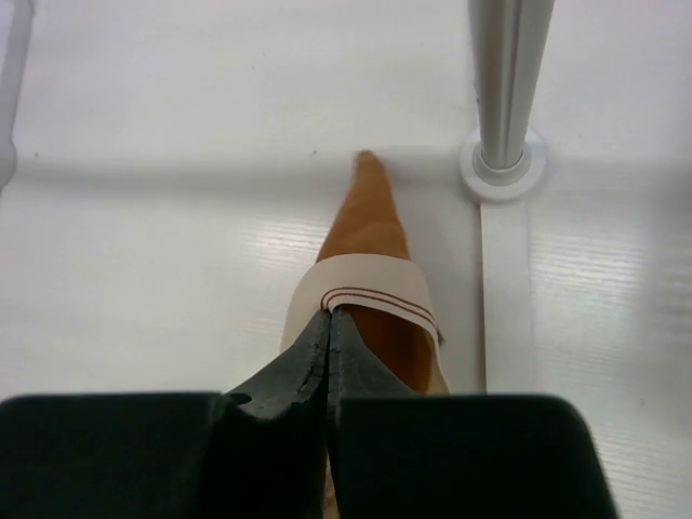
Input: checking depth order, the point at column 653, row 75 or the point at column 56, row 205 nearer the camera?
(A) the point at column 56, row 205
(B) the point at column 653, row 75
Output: (B) the point at column 653, row 75
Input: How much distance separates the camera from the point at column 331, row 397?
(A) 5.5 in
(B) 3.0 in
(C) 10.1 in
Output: (B) 3.0 in
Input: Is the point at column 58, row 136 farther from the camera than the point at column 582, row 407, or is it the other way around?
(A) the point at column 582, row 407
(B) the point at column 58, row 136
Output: (B) the point at column 58, row 136
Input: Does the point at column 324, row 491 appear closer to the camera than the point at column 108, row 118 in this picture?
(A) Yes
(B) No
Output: (A) Yes
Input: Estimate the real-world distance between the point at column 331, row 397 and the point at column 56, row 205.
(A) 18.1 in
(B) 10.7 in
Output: (A) 18.1 in
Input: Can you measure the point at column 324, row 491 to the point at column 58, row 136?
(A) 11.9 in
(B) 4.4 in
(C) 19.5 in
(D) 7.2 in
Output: (C) 19.5 in
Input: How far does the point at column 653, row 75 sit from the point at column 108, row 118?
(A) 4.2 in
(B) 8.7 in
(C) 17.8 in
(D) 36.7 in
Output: (C) 17.8 in
